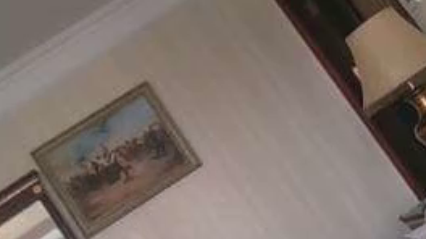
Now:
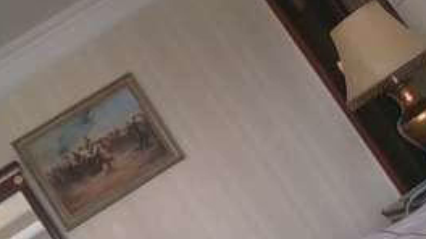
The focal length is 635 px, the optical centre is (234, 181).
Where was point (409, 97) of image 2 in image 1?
[425, 102]
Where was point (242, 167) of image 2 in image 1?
[259, 174]
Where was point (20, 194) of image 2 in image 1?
[39, 203]
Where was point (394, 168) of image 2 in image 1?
[411, 174]
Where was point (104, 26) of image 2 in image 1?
[120, 36]
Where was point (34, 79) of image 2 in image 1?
[52, 90]
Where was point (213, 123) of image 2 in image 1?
[230, 130]
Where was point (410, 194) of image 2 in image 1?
out of view
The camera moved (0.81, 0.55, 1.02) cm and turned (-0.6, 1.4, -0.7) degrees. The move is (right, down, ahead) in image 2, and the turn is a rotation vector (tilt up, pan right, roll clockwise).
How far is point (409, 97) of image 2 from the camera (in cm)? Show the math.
Same point in image 1: (425, 102)
Lens distortion: small
Without the rotation = (425, 102) rotated by (0.6, -1.4, 0.7) degrees = (409, 98)
Shift in y = 98 - 97 = 1 px, too small to triangulate
Depth by eye ≈ 256.9 cm
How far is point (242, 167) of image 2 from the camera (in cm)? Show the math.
Same point in image 1: (259, 174)
Lens distortion: small
Without the rotation = (259, 174) rotated by (0.6, -1.4, 0.7) degrees = (244, 168)
Shift in x = 244 - 242 = 2 px, too small to triangulate
Depth by eye ≈ 382.4 cm
